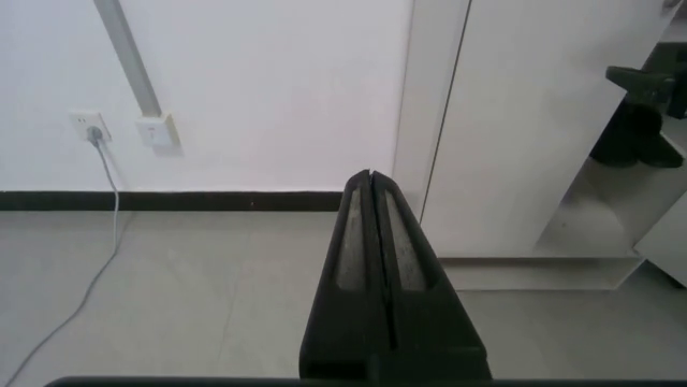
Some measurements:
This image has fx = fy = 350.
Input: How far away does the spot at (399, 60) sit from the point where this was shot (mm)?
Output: 580 millimetres
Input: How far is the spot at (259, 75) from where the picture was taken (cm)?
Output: 59.2 centimetres
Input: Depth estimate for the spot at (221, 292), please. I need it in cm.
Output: 64.8 centimetres
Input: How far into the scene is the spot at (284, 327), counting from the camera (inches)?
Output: 23.9 inches
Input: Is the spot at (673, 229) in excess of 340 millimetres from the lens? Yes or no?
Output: yes
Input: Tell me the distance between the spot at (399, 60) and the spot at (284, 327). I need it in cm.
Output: 49.6 centimetres
